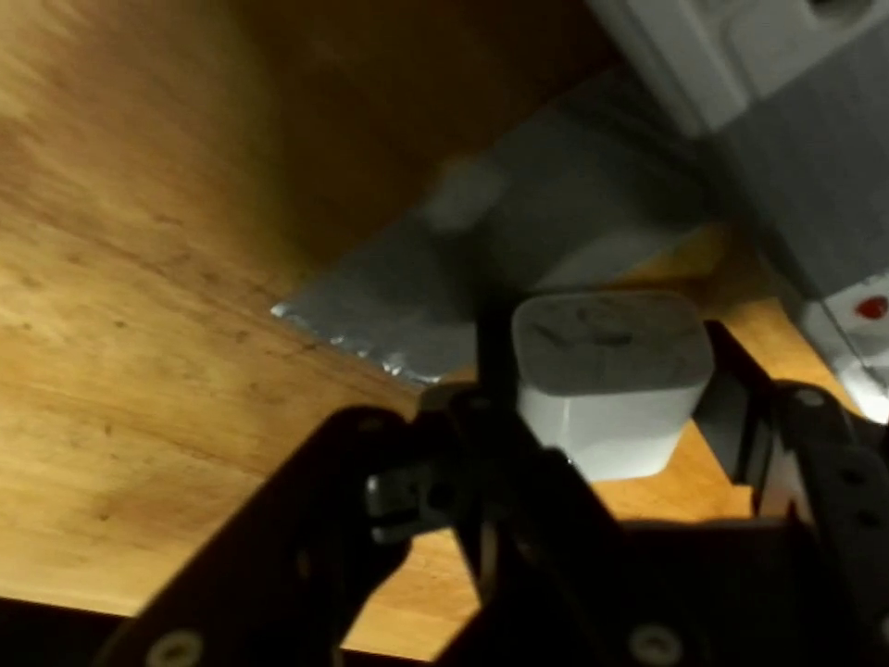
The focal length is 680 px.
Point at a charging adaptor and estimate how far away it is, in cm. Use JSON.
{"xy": [599, 430], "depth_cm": 14.9}
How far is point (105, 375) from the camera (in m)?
0.17
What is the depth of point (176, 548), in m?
0.26
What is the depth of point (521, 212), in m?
0.14
